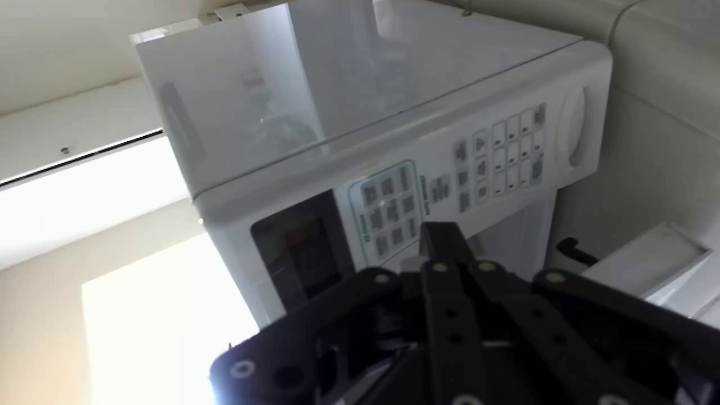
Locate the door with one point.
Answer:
(652, 259)

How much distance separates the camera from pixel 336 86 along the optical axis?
0.30 meters

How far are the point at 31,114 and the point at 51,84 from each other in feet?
0.52

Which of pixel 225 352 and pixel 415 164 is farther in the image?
pixel 415 164

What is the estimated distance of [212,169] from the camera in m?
0.23

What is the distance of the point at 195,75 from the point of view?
360mm

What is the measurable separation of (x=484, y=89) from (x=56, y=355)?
194.2 cm

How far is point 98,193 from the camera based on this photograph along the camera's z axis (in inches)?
67.55

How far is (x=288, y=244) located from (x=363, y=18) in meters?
0.31

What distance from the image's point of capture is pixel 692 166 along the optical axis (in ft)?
0.95

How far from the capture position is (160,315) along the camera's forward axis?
168.4 centimetres

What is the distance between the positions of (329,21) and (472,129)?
0.876ft

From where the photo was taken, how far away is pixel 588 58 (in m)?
0.28

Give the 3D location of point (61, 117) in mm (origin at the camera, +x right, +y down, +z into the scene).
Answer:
(-1278, -366, 1754)

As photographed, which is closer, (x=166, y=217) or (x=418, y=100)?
(x=418, y=100)

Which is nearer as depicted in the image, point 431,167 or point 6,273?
point 431,167

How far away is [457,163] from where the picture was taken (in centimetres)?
25.8

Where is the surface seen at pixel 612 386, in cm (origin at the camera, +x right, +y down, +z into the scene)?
(4.4, 3.2, 7.2)
